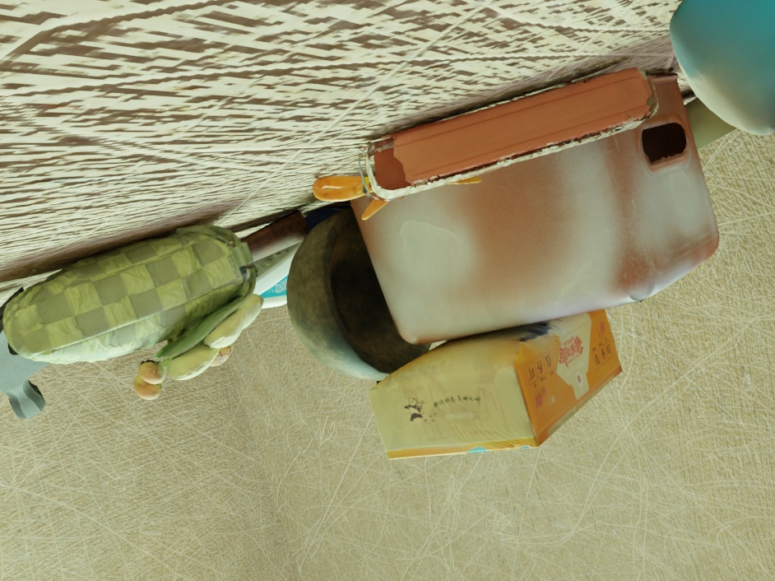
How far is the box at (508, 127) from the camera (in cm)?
45.8
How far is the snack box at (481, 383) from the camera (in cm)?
66.2
